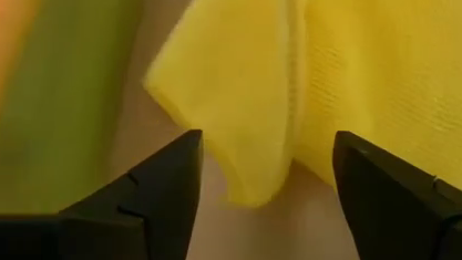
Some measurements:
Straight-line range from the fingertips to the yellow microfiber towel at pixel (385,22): 0.066 m.
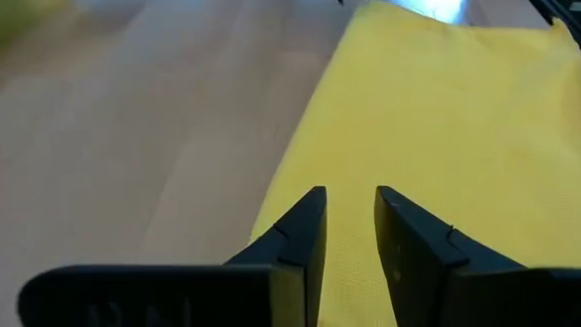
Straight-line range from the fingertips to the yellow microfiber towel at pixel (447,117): 0.152 m.
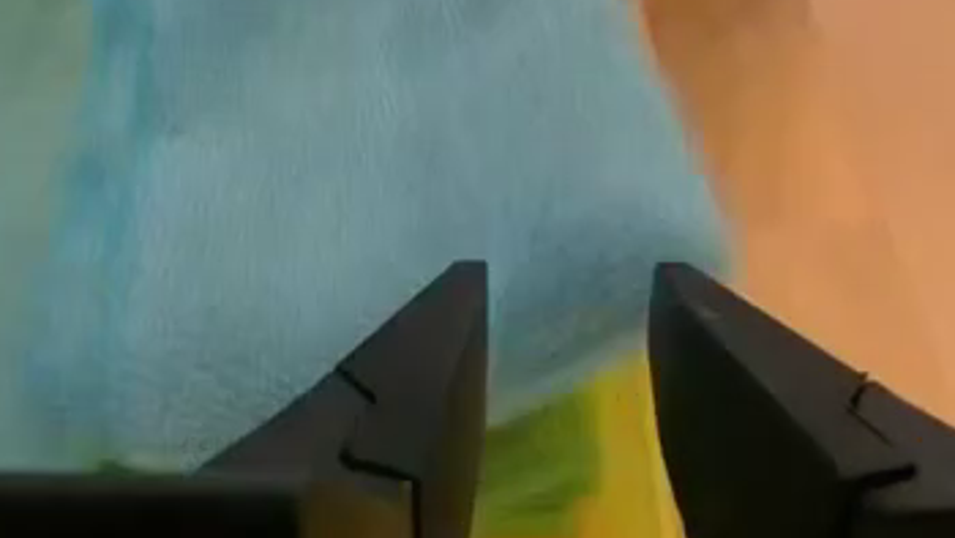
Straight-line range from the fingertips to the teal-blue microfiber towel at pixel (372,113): 0.057 m.
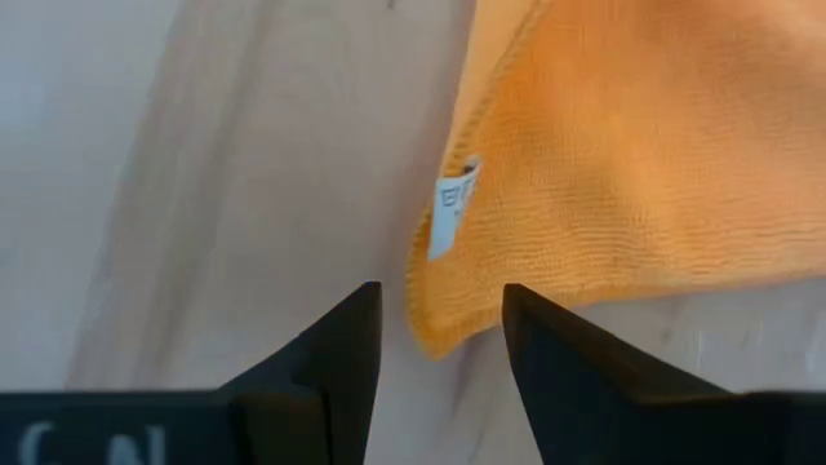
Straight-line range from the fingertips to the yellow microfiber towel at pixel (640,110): 0.080 m.
